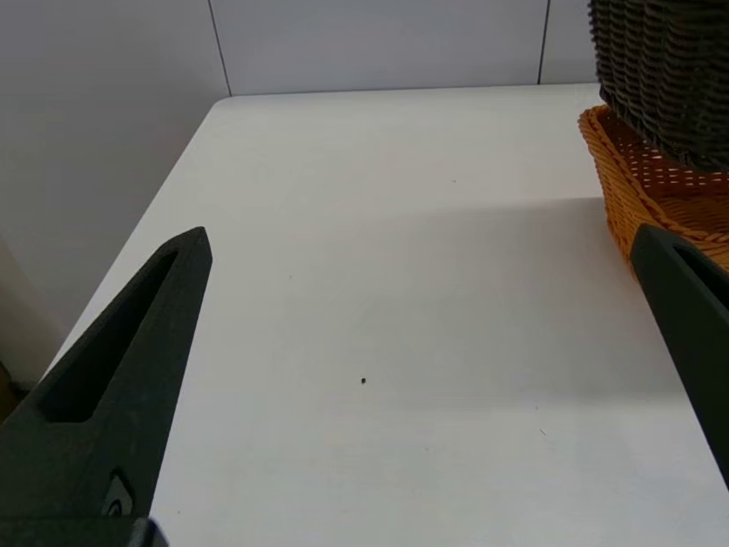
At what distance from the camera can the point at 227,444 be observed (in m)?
0.337

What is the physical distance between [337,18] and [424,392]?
49.0cm

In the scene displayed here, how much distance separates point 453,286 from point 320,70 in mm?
400

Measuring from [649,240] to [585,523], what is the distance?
226 mm

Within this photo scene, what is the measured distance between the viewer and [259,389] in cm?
36.6

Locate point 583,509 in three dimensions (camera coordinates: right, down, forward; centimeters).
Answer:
(11.6, 12.4, 29.1)

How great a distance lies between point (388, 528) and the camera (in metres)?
0.291

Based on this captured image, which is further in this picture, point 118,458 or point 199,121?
point 199,121

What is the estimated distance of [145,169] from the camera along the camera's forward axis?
2.660 ft

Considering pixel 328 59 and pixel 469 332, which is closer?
pixel 469 332

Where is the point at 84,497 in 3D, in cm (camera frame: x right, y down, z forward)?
(-3.2, 2.6, 6.7)

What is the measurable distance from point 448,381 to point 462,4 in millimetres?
478

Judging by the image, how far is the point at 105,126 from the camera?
77.1cm

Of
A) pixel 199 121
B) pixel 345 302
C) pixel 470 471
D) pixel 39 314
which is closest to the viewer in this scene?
pixel 470 471

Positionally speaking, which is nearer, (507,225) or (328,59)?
(507,225)

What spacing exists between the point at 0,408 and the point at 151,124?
2.502ft

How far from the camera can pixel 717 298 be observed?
0.302 feet

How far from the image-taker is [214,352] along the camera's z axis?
0.394 m

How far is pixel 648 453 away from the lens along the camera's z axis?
12.26 inches

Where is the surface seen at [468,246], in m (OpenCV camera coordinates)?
(0.086, -0.022, 0.463)

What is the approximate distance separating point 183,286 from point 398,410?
0.260 m

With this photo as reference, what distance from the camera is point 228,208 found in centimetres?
52.9

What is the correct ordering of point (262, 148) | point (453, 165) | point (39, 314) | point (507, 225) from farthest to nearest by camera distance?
point (39, 314)
point (262, 148)
point (453, 165)
point (507, 225)
